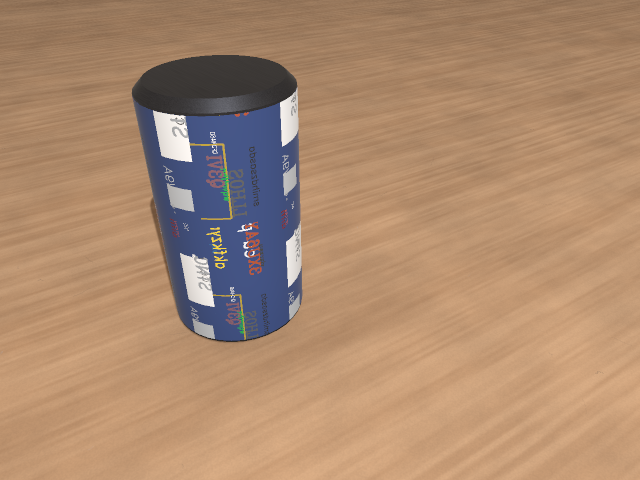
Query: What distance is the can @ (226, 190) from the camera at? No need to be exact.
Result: Approximately 199 mm.
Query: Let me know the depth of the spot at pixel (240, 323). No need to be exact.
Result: It's 239 mm away.
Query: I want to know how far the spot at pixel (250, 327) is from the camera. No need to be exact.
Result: The spot at pixel (250, 327) sits about 242 mm away.
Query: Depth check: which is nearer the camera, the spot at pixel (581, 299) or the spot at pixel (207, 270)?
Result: Closer: the spot at pixel (207, 270)
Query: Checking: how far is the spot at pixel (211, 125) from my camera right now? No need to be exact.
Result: Depth: 184 mm.
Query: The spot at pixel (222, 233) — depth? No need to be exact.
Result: The spot at pixel (222, 233) sits about 210 mm away.
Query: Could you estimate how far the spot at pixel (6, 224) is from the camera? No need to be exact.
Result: I'd estimate 339 mm.
